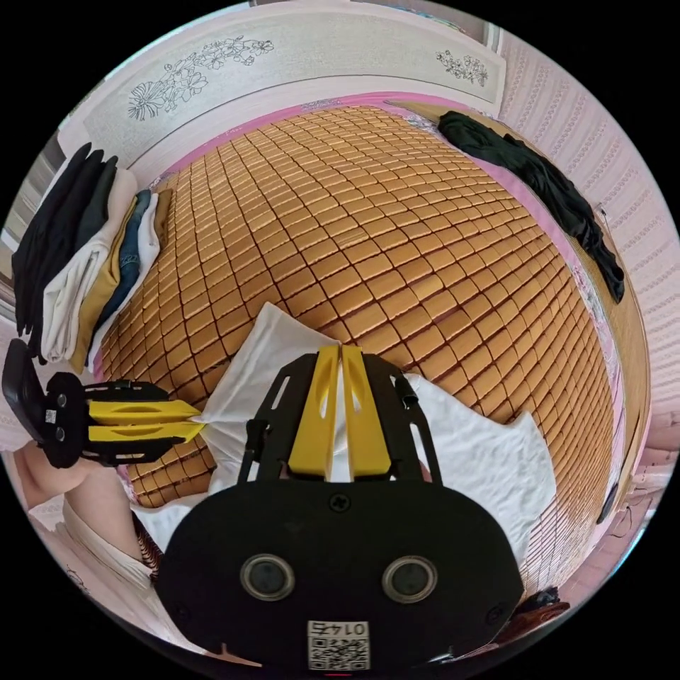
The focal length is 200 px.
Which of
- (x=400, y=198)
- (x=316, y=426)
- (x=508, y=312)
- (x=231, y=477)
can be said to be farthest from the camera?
(x=400, y=198)

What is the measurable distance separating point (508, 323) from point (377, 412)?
0.655 ft

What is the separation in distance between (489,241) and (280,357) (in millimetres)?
287

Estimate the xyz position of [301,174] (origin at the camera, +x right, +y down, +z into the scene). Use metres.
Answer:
(-0.059, -0.252, 0.223)

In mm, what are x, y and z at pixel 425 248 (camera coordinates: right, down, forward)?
(91, -105, 188)

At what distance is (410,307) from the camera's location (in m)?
0.175

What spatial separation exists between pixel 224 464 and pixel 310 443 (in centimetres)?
14.6

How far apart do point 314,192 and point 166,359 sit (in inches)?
10.68

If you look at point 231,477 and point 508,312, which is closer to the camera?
point 231,477

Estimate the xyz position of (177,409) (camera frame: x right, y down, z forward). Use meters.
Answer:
(-0.150, 0.057, 0.140)

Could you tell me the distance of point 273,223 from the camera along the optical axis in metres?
0.202

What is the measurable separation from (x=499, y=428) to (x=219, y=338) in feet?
0.938

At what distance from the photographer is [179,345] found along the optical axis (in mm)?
173

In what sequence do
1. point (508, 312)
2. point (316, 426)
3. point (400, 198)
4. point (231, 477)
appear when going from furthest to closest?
point (400, 198) → point (508, 312) → point (231, 477) → point (316, 426)

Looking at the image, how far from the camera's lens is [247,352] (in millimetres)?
169

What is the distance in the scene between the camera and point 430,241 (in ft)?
0.623

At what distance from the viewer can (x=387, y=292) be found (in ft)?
0.584

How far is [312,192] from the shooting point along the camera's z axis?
21.2 cm

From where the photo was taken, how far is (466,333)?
0.168m

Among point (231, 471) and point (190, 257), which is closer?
point (231, 471)

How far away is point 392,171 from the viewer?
0.222 metres

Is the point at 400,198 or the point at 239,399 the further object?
the point at 400,198

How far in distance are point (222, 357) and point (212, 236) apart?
168 mm
